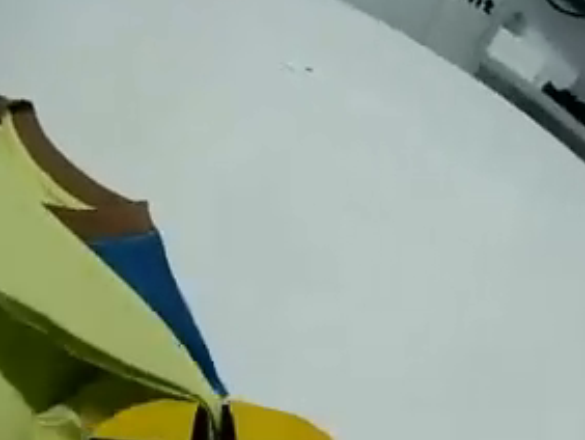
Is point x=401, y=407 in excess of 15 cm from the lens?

Yes

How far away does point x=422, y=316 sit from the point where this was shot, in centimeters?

26.6 cm

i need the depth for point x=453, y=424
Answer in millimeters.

213 mm

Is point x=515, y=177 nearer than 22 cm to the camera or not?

No

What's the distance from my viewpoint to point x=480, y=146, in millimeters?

565 mm

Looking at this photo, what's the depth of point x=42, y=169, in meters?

0.219 m

